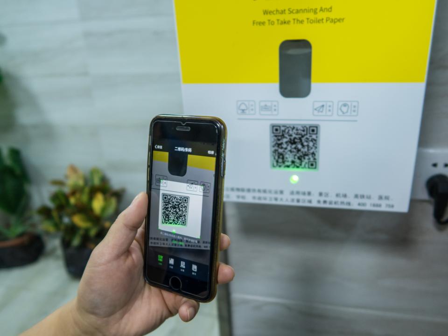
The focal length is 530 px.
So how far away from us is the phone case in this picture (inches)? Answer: 15.5
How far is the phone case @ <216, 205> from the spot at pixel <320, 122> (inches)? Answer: 4.0
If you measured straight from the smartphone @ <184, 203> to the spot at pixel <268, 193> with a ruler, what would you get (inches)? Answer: 2.8
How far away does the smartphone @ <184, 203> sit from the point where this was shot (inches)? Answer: 15.9
